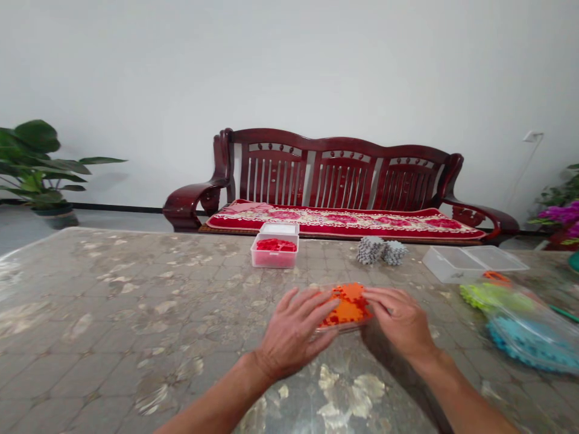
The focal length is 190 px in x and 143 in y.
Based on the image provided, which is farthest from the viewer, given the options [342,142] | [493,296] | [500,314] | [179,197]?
[342,142]

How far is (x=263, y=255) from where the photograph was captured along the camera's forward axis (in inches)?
19.93

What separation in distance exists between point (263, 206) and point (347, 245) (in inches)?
31.98

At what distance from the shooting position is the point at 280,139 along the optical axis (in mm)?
1268

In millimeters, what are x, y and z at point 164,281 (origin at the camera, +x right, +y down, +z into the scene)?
(-287, 200, 491)

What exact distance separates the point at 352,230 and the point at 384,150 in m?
0.841

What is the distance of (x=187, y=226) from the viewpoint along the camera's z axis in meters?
0.967

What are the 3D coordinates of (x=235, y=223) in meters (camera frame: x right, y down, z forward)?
(-0.272, 0.043, 1.036)

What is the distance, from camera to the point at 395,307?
28.3 centimetres

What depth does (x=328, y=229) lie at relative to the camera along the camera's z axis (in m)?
0.948

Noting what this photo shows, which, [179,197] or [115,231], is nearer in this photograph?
[115,231]

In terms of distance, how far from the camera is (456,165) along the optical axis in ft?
4.033

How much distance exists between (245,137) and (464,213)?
5.404 feet

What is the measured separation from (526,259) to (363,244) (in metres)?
0.672

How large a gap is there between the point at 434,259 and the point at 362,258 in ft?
0.692

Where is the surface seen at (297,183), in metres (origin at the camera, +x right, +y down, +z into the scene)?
(0.061, -0.320, 1.370)

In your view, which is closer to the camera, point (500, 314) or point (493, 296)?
point (500, 314)

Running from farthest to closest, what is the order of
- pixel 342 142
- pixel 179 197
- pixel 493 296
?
pixel 342 142
pixel 179 197
pixel 493 296

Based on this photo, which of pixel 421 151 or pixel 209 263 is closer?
pixel 209 263

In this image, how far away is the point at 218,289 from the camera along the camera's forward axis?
462 mm

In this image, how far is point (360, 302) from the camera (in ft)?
1.226

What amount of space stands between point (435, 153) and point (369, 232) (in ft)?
3.189

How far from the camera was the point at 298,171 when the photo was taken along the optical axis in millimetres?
1348
